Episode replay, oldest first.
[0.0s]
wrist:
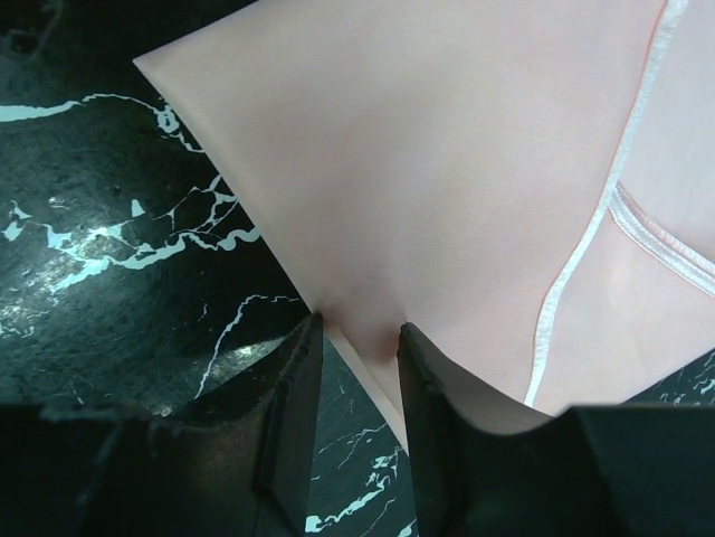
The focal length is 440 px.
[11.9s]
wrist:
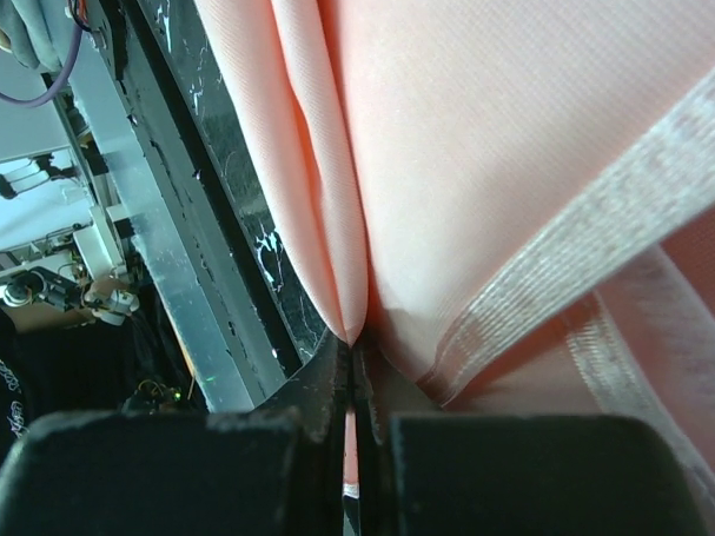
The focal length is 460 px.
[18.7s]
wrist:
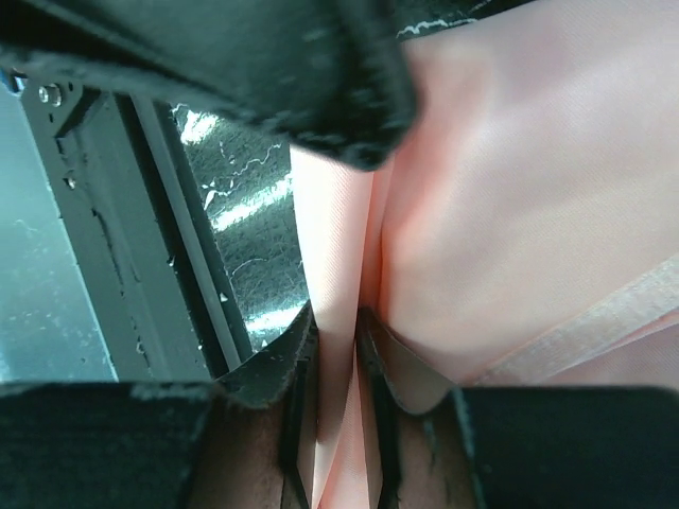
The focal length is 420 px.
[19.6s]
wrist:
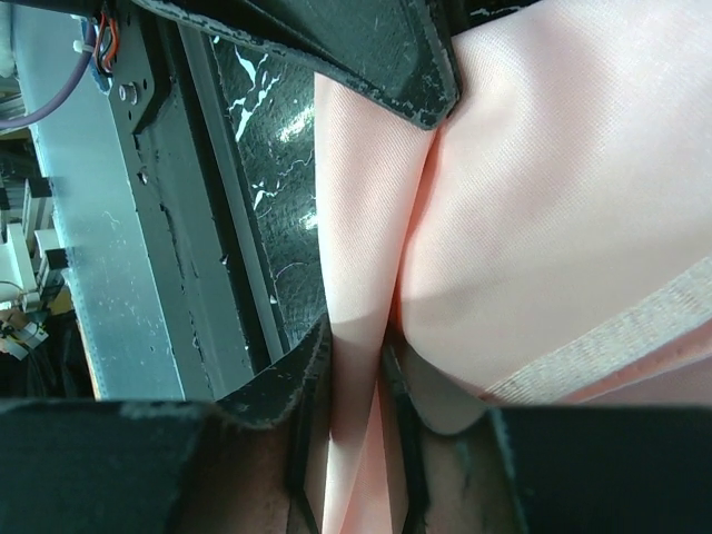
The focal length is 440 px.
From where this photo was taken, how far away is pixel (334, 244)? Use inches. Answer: 4.6 in
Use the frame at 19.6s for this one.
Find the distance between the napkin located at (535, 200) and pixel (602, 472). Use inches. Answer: 2.9 in
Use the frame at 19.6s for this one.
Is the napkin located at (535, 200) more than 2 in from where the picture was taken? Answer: yes
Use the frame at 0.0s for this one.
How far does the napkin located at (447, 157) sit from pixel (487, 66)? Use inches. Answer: 1.1 in
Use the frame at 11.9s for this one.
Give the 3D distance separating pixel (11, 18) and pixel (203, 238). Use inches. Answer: 27.7 in
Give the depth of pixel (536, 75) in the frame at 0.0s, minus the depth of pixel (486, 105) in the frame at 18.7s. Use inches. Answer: 1.5 in
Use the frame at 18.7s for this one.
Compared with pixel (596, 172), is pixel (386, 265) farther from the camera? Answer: yes
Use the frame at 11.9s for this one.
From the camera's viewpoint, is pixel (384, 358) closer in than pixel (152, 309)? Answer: yes
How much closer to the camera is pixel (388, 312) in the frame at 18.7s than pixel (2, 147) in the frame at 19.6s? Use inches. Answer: 68.7 in
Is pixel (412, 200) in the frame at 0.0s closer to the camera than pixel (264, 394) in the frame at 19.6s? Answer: no
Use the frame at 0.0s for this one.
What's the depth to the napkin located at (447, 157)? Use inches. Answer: 5.4 in
